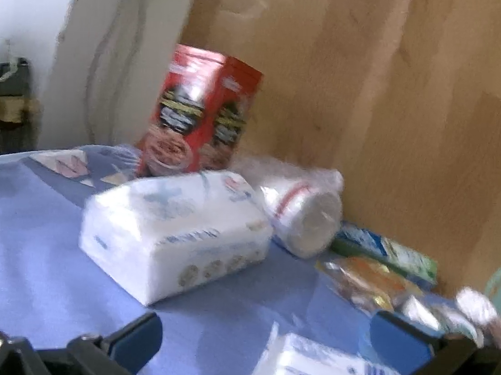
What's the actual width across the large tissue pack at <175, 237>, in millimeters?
~83 millimeters
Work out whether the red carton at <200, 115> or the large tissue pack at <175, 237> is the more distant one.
the red carton
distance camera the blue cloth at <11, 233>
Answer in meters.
~0.209 meters
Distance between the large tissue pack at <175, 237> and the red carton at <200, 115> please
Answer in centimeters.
~18.2 centimeters
